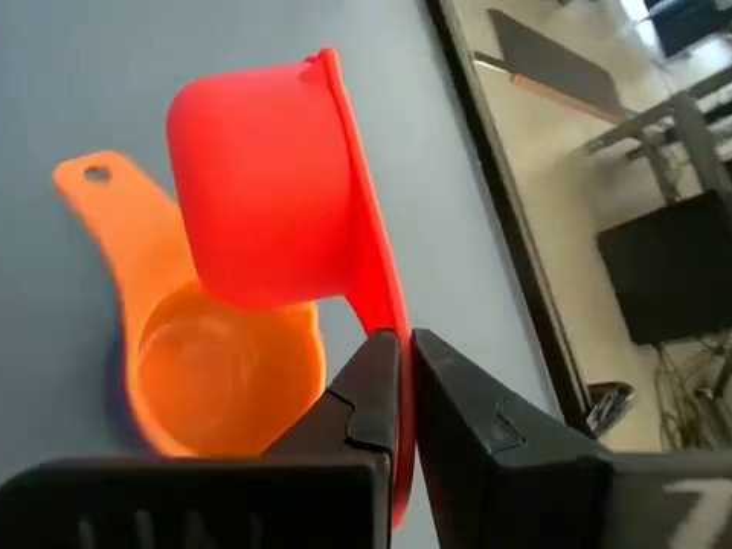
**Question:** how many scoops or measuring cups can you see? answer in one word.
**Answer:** two

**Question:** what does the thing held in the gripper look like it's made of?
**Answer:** smooth plastic

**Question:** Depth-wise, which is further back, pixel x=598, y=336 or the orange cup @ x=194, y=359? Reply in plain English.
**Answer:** Comparing how far pixel x=598, y=336 and the orange cup @ x=194, y=359 are from the camera, the farther is pixel x=598, y=336.

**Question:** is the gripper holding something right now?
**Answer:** yes, it's pinching the handle of a red cup.

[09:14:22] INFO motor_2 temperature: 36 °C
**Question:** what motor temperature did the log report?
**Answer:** 36 °C

